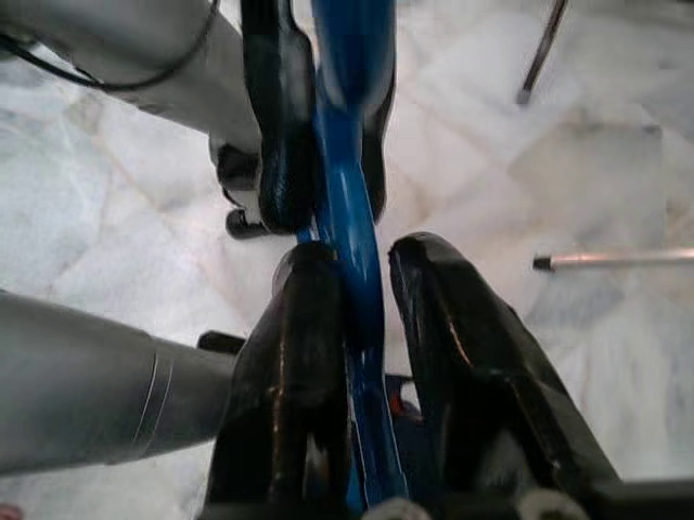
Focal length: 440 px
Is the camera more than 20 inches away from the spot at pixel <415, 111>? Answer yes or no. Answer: Yes.
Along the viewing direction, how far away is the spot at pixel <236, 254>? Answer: Around 34.2 inches.
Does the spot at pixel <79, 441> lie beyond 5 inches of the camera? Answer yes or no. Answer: Yes.
